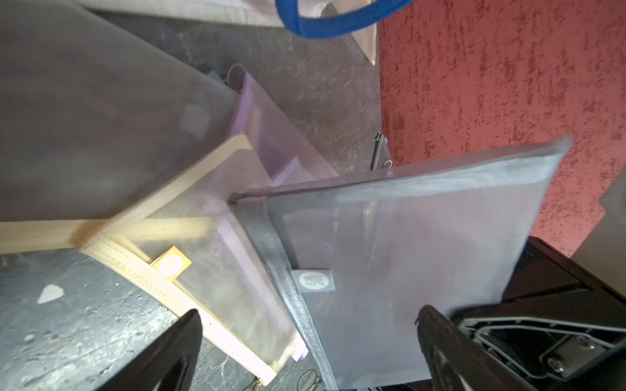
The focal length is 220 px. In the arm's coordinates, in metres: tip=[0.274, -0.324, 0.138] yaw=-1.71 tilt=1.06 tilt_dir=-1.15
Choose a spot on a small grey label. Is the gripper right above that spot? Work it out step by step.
Small grey label: at (314, 280)
Going straight down, the gripper lands at: (174, 269)
Offset right in the picture ≈ 0.013 m
Offset up in the picture ≈ 0.011 m (measured parallel to the ground, though from here the point appears below the landing spot)
Picture right, in the arm's axes = (cos(yaw), sin(yaw)) = (cos(-1.71), sin(-1.71)) = (-0.139, -0.990)
Picture up, in the arm's axes = (-sin(yaw), cos(yaw)) = (0.990, -0.139)
Move = offset right * picture right + offset up * picture up = 0.013 * (-0.139, -0.990) + 0.011 * (0.990, -0.139) = (0.009, -0.014) m
Target = tip + move = (0.274, -0.324) + (0.009, -0.014) = (0.283, -0.338) m
Distance to move = sqrt(0.009^2 + (-0.014)^2) = 0.017 m
Lined up (within 0.02 m)? 0.017 < 0.02, so yes
